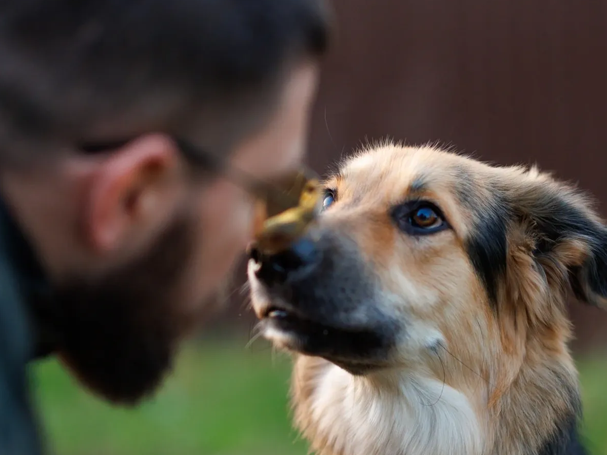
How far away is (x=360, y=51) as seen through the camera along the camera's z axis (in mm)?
8419

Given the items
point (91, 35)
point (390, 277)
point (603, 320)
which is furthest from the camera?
point (603, 320)

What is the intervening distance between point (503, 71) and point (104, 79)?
7077 mm

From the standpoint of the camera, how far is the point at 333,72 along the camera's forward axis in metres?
8.56

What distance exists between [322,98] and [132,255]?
724 centimetres

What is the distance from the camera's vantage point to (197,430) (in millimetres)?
6290

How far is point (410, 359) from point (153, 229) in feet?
4.11

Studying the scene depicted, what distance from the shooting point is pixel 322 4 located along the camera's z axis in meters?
1.45

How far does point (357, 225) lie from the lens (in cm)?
250

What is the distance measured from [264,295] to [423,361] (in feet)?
1.75

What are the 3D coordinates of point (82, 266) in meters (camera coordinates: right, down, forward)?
(-0.31, 0.06, 1.39)

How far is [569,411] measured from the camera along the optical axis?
2.51 meters

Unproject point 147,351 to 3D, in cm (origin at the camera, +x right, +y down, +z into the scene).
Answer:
(-24, 19, 153)

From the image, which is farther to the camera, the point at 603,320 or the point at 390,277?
the point at 603,320

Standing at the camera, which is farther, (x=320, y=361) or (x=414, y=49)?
(x=414, y=49)

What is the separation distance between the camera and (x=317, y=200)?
1887 millimetres

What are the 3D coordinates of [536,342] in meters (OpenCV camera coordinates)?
(0.62, 0.31, 2.60)

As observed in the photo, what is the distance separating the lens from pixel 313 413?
2.70 m

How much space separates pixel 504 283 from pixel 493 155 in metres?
5.46

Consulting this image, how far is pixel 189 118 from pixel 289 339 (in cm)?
100

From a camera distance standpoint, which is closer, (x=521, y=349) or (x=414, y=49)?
(x=521, y=349)

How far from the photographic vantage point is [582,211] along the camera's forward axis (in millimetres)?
2669

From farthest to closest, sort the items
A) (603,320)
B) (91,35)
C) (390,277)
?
(603,320), (390,277), (91,35)
